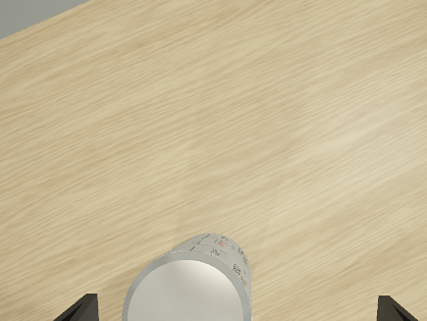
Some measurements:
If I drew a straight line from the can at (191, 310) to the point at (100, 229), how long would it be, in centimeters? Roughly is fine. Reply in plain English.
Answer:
The distance separating the can at (191, 310) and the point at (100, 229) is roughly 16 centimeters.
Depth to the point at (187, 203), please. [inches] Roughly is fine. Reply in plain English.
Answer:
Relative to the camera, the point at (187, 203) sits at a depth of 13 inches.
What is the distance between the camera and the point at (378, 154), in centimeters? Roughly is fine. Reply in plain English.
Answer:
The point at (378, 154) sits 32 centimeters from the camera.
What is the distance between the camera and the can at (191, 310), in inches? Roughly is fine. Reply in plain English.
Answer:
Looking through the camera, the can at (191, 310) is about 8 inches away.
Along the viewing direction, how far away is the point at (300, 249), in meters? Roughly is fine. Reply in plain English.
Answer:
The z-distance from the camera to the point at (300, 249) is 0.32 meters.
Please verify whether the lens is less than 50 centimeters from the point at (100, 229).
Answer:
Yes
